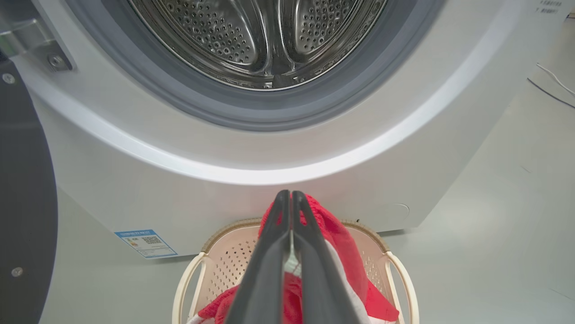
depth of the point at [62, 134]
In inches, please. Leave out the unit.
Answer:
8.7
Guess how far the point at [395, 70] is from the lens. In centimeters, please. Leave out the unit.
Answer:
23.2
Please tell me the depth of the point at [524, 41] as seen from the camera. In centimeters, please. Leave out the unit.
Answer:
20.1
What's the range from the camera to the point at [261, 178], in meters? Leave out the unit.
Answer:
0.310
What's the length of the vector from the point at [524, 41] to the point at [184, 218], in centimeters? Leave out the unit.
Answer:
47.2
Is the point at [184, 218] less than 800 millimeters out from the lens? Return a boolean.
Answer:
True
